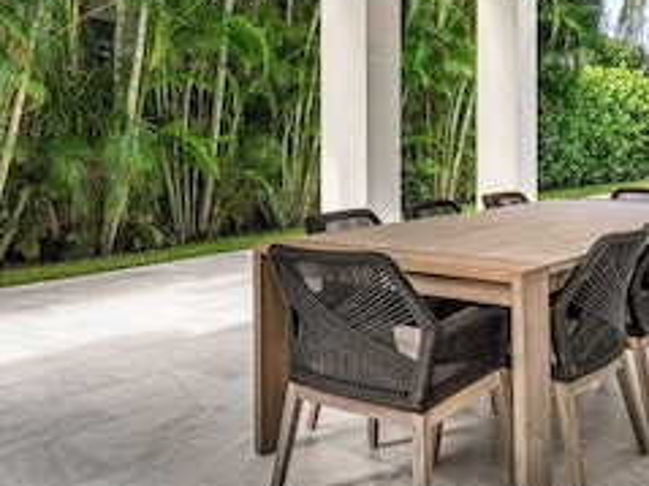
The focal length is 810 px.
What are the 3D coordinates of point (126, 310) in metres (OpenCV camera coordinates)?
(-1.14, 0.38, 4.75)

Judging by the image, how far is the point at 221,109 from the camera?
6529mm

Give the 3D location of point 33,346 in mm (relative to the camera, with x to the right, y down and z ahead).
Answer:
(-1408, 486, 4027)

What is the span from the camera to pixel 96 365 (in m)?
3.71

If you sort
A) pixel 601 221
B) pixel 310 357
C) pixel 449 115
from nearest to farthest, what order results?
pixel 310 357 < pixel 601 221 < pixel 449 115

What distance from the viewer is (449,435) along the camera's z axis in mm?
2864

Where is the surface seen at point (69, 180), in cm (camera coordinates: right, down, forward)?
(-170, -44, 542)

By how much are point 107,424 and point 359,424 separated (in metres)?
0.91

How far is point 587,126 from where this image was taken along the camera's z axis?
43.7 feet

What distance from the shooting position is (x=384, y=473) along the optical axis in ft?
8.34

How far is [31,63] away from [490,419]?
3.80m

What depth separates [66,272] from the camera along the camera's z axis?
5.79 meters

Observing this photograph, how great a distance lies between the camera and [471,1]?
9.01m

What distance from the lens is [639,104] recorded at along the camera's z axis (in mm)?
14326

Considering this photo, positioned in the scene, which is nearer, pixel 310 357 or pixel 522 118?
pixel 310 357

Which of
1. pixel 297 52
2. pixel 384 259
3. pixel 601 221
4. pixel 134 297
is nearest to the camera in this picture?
pixel 384 259

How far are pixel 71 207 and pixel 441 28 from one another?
4.00 metres

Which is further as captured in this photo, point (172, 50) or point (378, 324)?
point (172, 50)

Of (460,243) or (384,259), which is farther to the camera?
(460,243)

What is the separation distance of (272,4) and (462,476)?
5.50 metres

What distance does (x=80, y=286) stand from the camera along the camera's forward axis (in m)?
5.46

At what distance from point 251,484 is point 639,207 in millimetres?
2264

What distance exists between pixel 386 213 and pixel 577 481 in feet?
11.6
